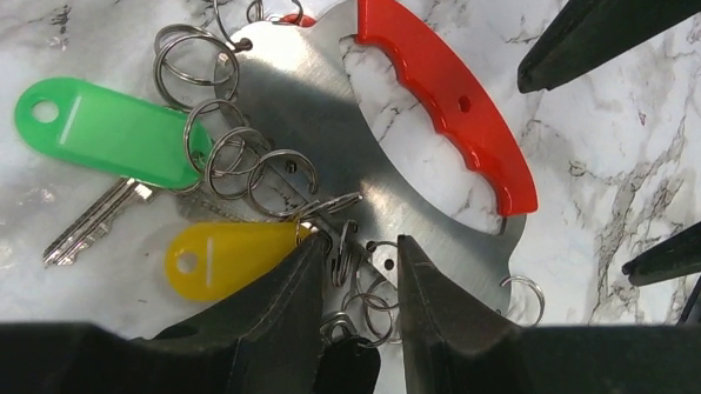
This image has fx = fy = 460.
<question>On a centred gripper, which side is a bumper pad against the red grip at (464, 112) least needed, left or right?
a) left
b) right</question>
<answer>a</answer>
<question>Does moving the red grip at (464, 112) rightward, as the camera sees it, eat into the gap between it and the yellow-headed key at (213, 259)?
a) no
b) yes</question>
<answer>a</answer>
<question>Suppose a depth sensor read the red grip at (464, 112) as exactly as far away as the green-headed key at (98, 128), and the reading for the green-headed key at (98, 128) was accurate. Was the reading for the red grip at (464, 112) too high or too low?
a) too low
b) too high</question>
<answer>a</answer>
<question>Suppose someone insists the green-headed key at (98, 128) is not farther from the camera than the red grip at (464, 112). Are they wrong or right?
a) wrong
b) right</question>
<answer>b</answer>
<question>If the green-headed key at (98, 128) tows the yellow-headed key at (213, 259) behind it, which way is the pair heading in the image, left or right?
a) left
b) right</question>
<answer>a</answer>
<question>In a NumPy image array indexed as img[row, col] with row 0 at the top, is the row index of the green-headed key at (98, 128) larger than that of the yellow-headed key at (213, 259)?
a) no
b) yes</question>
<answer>a</answer>
